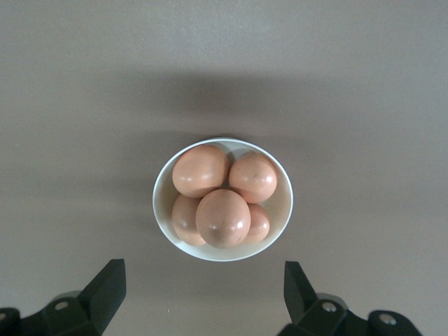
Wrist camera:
How would you describe where the bowl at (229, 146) is, relative to the fingers, on all three gripper axes? I need it in centimetres. Roughly is fine. Don't use digits.
one centimetre right / seven centimetres up / nine centimetres forward
The orange-brown egg at (253, 176), relative to the gripper: left side or right side?
right
I want to know how far the orange-brown egg at (253, 176) is from the camera. I need it in centimetres. Roughly is fine. Don't use digits.
twenty-two centimetres
